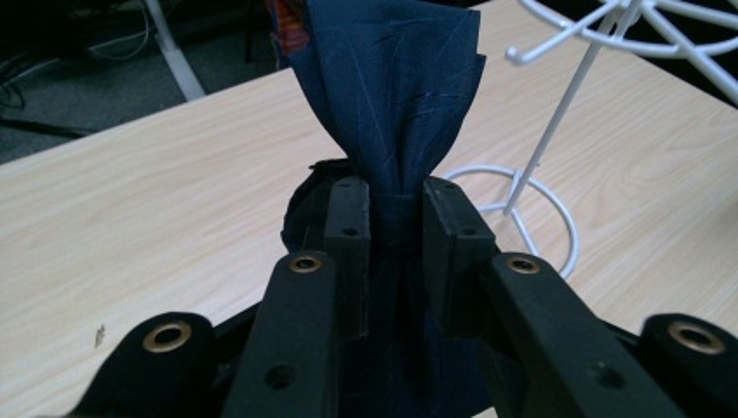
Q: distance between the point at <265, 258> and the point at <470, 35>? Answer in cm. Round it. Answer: 25
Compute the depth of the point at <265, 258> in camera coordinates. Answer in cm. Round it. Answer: 31
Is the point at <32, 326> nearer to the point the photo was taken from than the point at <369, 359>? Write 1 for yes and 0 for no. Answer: 0
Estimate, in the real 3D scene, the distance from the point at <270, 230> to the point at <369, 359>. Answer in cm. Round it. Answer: 24
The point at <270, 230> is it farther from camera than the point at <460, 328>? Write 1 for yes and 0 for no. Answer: 1
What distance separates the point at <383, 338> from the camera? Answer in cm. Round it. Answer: 10
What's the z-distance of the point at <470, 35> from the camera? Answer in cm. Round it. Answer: 10
